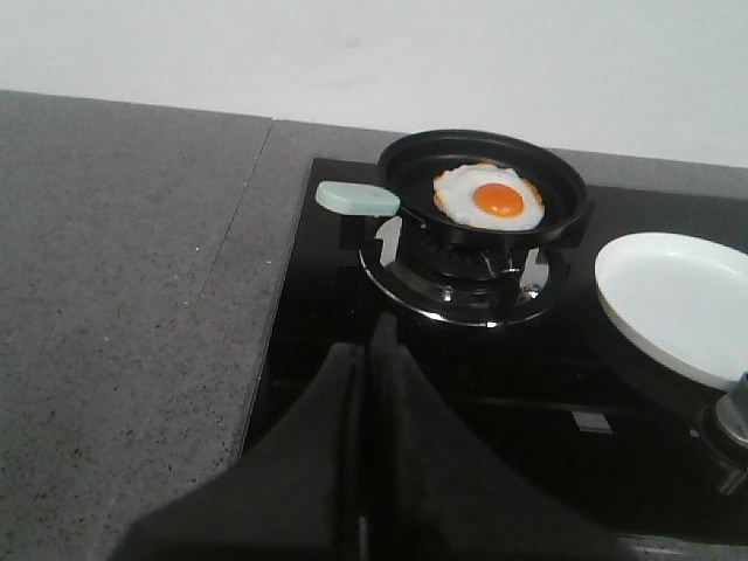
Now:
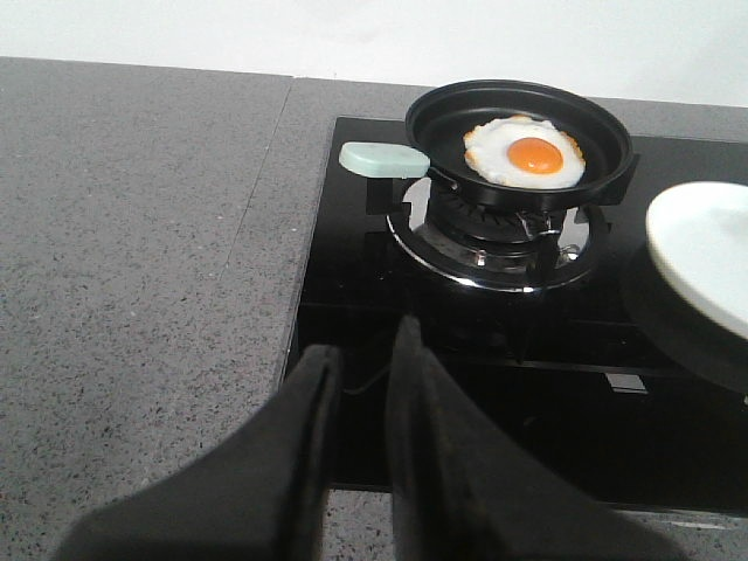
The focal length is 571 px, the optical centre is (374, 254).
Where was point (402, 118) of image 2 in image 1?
[376, 161]
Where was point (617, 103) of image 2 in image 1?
[578, 154]
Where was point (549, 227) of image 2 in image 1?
[511, 266]
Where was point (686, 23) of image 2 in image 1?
[640, 85]
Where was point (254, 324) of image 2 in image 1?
[226, 351]
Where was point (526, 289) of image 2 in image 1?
[489, 324]
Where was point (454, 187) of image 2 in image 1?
[422, 226]
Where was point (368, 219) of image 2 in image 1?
[341, 254]
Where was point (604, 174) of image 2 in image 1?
[562, 219]
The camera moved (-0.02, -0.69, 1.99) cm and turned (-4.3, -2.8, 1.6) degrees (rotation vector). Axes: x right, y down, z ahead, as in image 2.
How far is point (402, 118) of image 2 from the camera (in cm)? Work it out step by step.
In image 1: (376, 161)
Lens distortion: small
Corrected for the turn = (376, 161) rotated by (4.3, 2.8, -1.6) degrees = (401, 116)
Disparity in y = 116 - 118 = -2 px, too small to triangulate
Depth ≈ 62.4 cm
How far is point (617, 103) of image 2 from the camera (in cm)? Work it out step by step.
In image 1: (578, 154)
Lens distortion: small
Corrected for the turn = (578, 154) rotated by (4.3, 2.8, -1.6) degrees = (610, 100)
Disparity in x = 610 - 617 = -7 px, too small to triangulate
Depth ≈ 67.7 cm
